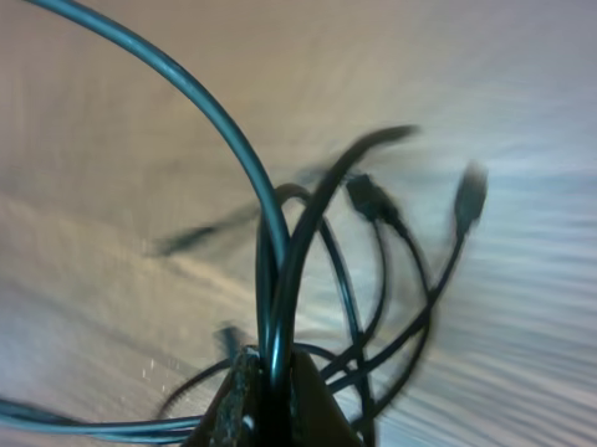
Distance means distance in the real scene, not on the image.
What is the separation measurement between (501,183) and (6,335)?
41.3cm

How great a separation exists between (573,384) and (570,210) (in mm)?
90

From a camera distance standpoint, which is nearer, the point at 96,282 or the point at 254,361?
the point at 254,361

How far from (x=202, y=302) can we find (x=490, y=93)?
0.752ft

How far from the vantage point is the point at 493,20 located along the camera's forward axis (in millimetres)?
240

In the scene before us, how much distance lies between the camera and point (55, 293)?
0.335 metres

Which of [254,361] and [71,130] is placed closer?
[254,361]

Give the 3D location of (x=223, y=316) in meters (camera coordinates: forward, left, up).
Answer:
(0.280, 0.053, -0.065)

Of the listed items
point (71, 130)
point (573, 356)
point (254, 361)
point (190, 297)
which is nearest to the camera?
point (254, 361)

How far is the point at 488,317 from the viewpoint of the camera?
0.226 m

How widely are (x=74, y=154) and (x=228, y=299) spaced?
0.642 ft

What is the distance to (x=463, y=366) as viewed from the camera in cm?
22.7

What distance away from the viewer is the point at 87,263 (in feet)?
1.070

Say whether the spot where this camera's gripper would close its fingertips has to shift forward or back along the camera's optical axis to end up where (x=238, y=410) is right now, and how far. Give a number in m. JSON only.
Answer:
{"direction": "back", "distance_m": 0.031}

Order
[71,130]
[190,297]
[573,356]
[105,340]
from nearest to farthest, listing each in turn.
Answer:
[573,356]
[190,297]
[105,340]
[71,130]

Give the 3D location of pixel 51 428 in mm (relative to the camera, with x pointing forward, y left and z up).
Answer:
(323, 203, -169)

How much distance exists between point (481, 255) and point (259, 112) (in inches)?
6.80

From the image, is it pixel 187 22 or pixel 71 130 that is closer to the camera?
pixel 187 22

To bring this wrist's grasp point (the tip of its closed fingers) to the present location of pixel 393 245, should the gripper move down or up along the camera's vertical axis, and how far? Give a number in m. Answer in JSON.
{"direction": "up", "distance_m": 0.021}

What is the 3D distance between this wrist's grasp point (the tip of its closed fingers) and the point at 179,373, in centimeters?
22.2

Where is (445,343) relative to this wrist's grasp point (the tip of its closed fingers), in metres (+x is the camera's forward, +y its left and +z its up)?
(0.136, -0.087, -0.034)

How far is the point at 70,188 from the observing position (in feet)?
1.119

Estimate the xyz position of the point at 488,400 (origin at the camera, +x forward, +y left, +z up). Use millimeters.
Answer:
(222, -103, -96)

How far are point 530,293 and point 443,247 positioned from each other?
0.165ft

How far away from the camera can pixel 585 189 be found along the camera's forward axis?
8.51 inches

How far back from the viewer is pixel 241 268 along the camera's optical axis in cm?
27.8

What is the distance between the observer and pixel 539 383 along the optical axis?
0.215 m
